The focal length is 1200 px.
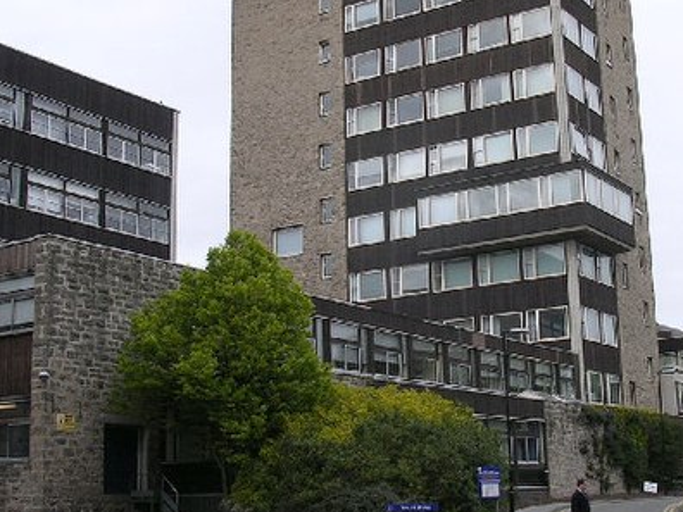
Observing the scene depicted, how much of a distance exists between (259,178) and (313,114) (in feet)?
15.8

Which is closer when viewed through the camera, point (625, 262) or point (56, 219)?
point (56, 219)

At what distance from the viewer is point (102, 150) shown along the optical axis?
5305 cm

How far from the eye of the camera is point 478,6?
203 feet

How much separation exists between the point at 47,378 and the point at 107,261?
3864 millimetres

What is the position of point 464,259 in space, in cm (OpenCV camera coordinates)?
(624, 18, 6069)

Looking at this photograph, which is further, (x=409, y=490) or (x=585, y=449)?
(x=585, y=449)

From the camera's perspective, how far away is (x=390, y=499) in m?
26.8

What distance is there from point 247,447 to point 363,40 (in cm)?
3839

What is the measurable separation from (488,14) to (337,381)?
30.4 m

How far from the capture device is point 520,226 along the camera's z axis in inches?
2271

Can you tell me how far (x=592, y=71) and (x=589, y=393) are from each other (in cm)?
1713

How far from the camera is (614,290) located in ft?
200

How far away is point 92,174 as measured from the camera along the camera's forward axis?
172 feet

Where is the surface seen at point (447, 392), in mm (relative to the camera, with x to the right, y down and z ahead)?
(3962, 5081, 44950)

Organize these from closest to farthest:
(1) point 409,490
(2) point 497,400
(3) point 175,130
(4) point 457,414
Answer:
(1) point 409,490, (4) point 457,414, (2) point 497,400, (3) point 175,130

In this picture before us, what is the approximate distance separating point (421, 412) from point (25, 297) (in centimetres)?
1091

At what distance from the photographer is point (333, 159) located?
2583 inches

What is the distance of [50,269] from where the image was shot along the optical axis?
104 feet

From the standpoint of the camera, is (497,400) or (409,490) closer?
(409,490)

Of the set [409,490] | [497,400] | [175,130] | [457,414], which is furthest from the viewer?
[175,130]

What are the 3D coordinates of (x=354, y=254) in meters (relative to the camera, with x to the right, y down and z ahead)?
(0.69, -0.10, 64.20)

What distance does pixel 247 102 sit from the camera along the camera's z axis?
69.4m
